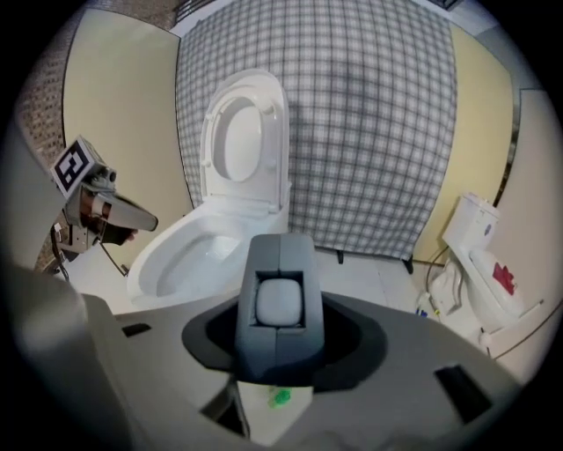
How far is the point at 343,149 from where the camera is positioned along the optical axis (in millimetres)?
554

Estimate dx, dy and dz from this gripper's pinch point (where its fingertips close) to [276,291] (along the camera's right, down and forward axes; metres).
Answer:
(0.004, -0.013, -0.033)

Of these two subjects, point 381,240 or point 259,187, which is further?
point 381,240

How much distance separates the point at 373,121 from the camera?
446 mm

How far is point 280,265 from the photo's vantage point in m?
0.08

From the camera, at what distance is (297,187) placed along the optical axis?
71.5 cm

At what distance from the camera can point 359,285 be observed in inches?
26.91

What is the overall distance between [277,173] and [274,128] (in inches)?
5.97

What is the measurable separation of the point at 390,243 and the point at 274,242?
95.7cm

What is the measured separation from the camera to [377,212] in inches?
25.86

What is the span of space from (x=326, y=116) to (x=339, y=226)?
59.7cm

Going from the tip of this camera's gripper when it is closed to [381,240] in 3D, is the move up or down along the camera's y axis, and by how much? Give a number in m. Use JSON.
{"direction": "down", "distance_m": 0.057}

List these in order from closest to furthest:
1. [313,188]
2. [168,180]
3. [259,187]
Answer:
1. [259,187]
2. [313,188]
3. [168,180]

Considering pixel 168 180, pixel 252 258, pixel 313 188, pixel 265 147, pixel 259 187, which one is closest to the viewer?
pixel 252 258

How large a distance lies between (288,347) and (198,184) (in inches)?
49.71

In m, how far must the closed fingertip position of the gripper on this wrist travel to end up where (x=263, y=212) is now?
0.39

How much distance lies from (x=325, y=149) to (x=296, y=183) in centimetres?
23.2

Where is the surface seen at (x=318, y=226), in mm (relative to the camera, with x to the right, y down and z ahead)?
(225, 19, 812)

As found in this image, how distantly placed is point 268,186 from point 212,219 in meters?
0.27

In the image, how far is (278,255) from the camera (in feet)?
0.28

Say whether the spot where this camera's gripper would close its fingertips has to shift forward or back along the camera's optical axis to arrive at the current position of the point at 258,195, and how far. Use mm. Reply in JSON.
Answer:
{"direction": "forward", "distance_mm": 390}

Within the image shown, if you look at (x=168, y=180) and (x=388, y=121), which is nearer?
(x=388, y=121)

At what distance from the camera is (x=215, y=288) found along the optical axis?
259 mm

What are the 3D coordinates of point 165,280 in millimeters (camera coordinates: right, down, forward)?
(-396, 194, 348)

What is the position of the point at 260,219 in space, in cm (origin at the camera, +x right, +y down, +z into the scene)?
(-7.5, -1.4, 46.6)

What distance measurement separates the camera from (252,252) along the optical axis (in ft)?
0.30

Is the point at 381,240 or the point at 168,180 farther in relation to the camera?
the point at 168,180
